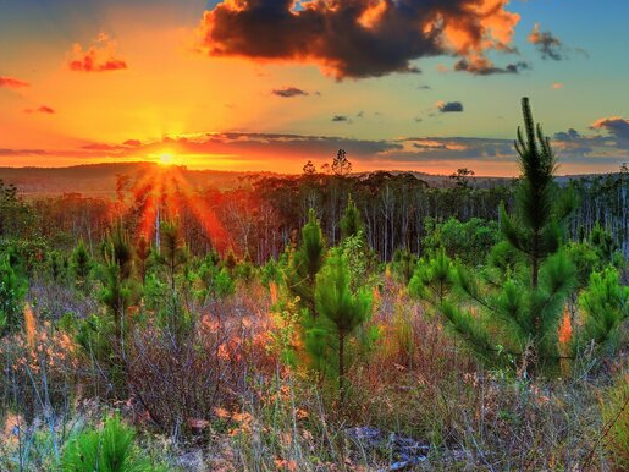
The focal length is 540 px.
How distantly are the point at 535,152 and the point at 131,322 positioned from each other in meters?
5.55

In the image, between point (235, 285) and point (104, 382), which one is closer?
point (104, 382)

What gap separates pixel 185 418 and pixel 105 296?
8.43 feet

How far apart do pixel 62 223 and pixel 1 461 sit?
79.2m

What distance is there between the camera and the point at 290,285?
6.50 m

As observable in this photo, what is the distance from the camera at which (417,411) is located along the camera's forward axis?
543cm

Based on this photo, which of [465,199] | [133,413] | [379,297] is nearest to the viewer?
[133,413]

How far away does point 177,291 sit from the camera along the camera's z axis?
6688 millimetres

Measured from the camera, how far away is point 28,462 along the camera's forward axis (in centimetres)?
349

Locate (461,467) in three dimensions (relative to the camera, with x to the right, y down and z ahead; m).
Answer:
(1.07, 1.69, 3.97)

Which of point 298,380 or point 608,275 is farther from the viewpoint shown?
point 608,275

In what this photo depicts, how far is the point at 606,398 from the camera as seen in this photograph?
215 inches

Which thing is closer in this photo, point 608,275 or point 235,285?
point 608,275

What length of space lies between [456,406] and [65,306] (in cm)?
1114

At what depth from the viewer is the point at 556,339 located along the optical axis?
6.14 m

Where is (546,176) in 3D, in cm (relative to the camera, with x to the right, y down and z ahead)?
(253, -65, 599)

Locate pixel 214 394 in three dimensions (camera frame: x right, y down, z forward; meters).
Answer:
(-1.00, 1.57, 5.33)

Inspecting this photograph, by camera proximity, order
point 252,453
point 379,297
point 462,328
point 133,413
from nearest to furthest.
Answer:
point 252,453
point 133,413
point 462,328
point 379,297

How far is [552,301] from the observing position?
19.6 ft

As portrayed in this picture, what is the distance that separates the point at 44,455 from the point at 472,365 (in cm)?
525

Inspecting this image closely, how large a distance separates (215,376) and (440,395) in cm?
225

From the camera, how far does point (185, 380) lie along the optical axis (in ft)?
17.8

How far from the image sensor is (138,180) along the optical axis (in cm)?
5302
